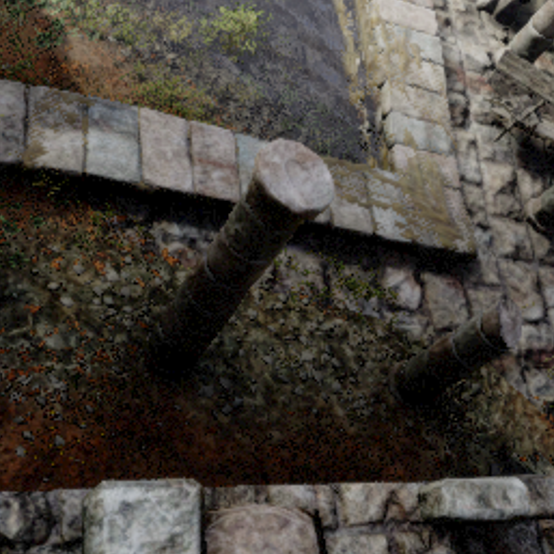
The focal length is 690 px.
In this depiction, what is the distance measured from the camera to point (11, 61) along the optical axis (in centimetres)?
974

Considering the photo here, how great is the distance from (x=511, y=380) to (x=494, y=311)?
3166 millimetres

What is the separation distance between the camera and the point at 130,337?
8.17m

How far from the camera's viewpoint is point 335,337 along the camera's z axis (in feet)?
31.1

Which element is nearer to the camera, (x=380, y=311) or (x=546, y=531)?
(x=546, y=531)

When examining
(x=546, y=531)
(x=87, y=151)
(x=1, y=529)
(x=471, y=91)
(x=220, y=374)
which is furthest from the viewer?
(x=471, y=91)

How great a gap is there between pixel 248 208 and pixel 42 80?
557 centimetres

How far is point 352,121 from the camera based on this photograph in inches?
479

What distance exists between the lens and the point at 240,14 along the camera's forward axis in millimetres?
12318

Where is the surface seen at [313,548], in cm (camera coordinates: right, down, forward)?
(18, 134, 321)

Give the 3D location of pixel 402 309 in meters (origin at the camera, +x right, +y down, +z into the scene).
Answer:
(1.87, 0.54, 10.25)

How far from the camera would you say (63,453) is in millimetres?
7021

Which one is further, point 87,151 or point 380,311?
point 380,311

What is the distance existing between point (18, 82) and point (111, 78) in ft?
4.96

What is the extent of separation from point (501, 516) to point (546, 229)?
969 cm

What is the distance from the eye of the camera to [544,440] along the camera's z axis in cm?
1008

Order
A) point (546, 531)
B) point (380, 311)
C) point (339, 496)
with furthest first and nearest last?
point (380, 311) → point (546, 531) → point (339, 496)

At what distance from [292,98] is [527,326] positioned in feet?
17.5

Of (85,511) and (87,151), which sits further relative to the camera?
(87,151)

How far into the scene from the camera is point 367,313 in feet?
32.7

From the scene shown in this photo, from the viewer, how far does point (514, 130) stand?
13.4m

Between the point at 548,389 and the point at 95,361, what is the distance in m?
7.03

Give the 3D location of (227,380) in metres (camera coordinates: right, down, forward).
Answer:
(-0.60, 1.31, 8.37)
